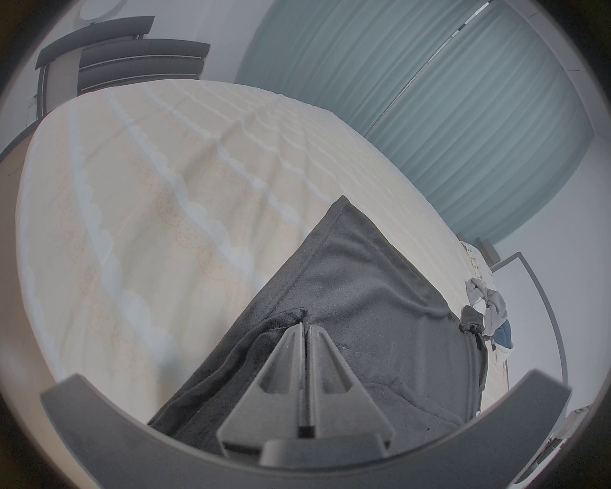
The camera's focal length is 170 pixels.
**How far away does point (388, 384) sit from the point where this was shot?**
about 11.1 cm

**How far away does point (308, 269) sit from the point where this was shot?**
about 14.4 cm

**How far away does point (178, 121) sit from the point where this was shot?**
about 16.3 cm

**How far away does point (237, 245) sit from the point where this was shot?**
about 12.3 cm

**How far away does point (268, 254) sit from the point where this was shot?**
about 13.4 cm

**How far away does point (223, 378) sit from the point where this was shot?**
about 6.9 cm

